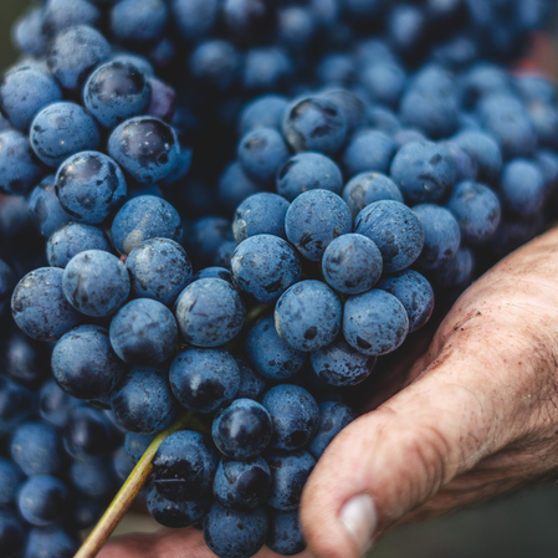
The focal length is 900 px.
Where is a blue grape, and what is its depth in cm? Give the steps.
Location: (86, 363)
Edges: (70, 331), (103, 395)
Apparent span = √((103 − 70)² + (395 − 331)²) = 72 px
Real span ≈ 1.4 cm
Depth = focal length × real span / apparent span = 900 × 1.4 / 72 = 17.5 cm
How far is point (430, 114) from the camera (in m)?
0.219
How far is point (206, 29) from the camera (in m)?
0.221
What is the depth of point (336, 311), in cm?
17.2
